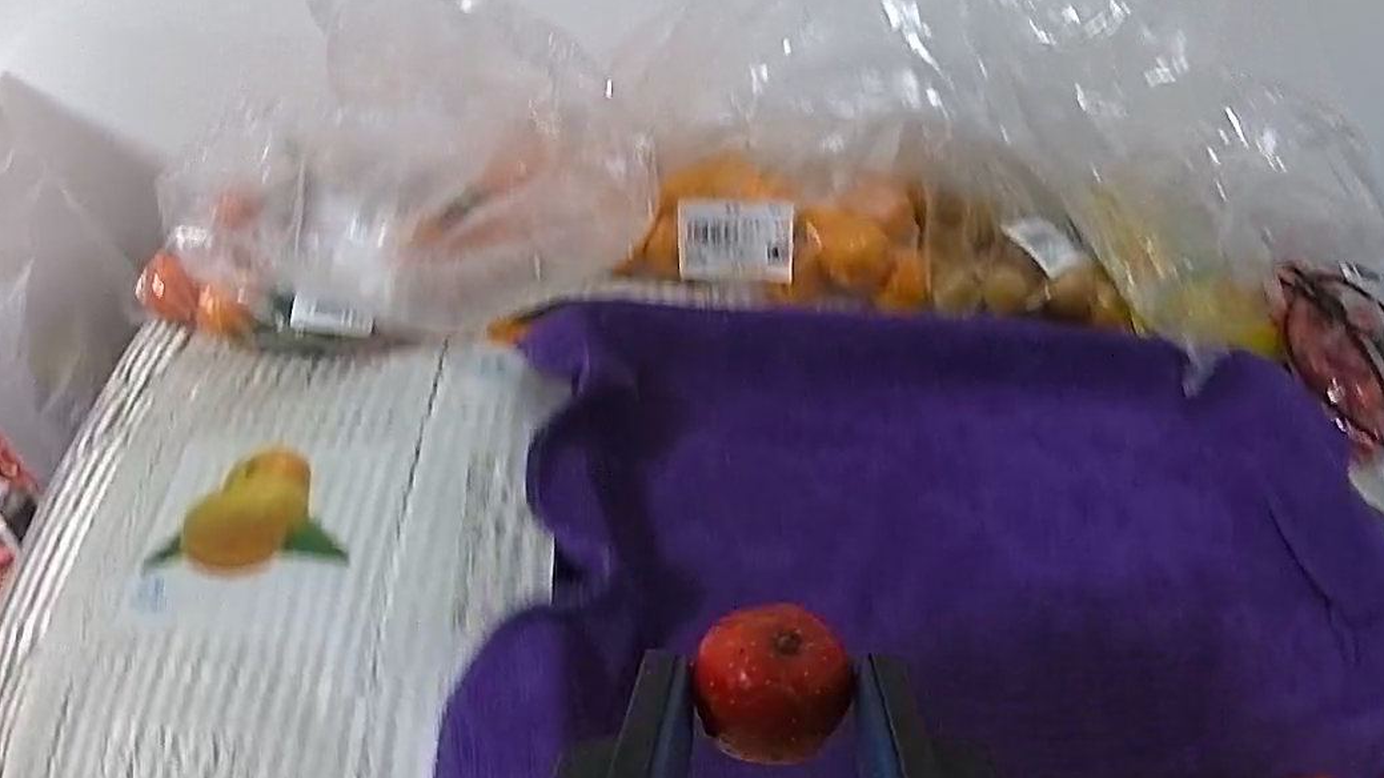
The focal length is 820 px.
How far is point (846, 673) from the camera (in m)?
0.126
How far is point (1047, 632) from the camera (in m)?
0.272
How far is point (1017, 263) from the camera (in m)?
0.386
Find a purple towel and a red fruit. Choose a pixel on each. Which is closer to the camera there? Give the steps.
Purple towel: pixel (1127, 588), depth ≈ 29.1 cm
Red fruit: pixel (771, 672), depth ≈ 12.1 cm
Compare the depths: 12.1 < 29.1
Closer: red fruit
